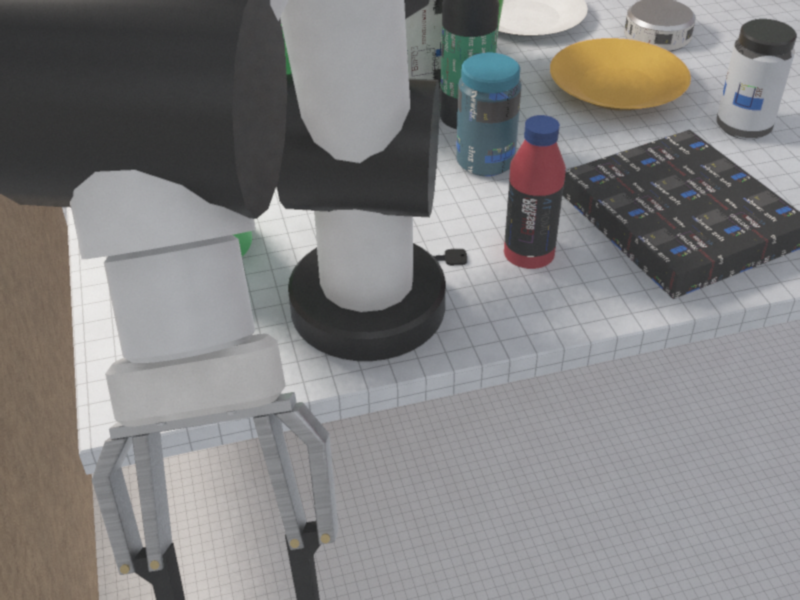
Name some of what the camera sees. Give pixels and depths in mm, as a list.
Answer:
- can (660, 23): 1217 mm
- plate (620, 73): 1190 mm

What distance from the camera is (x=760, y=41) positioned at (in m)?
1.011

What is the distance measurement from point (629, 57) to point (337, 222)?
58.7cm

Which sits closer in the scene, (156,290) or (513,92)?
(156,290)

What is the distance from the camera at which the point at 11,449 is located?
1.060 m

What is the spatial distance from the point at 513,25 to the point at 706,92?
0.270m

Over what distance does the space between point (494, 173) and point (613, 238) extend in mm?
153

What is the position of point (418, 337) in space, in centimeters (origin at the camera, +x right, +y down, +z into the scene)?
(1.6, 3.2, 84.4)

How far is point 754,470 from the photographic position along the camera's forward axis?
159.4 centimetres

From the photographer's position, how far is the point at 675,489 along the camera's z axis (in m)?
1.568

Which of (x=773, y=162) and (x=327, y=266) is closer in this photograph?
(x=327, y=266)

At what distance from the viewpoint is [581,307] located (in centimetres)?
89.3

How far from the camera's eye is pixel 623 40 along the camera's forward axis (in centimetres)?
121.2

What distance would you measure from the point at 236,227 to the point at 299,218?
0.547 m

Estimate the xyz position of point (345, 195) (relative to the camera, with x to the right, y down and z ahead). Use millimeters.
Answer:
(-41, -79, 746)

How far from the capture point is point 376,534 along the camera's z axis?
1512 millimetres

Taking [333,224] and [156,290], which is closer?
[156,290]

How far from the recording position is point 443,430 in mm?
1662
